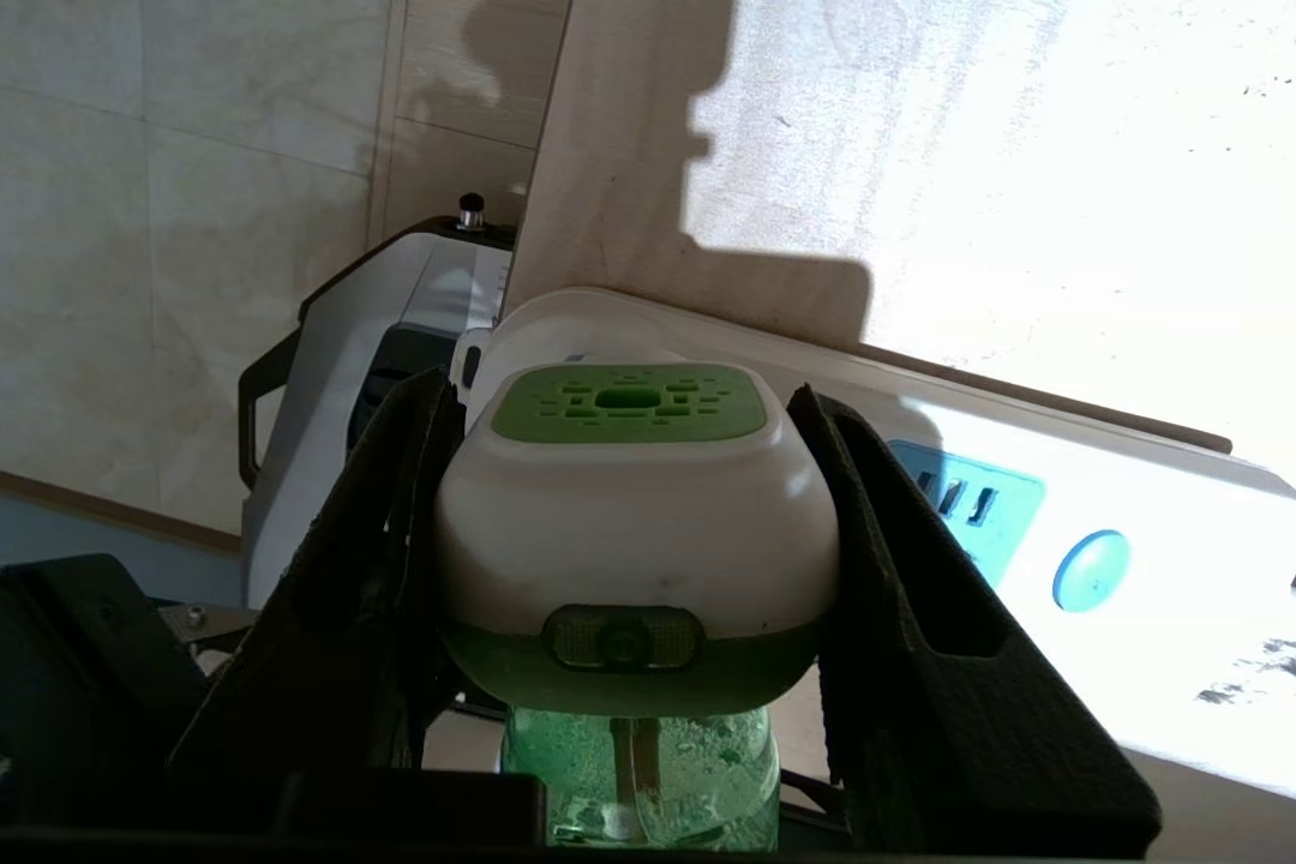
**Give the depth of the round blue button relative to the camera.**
roughly 17.0 cm

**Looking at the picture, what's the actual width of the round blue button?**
roughly 2.0 cm

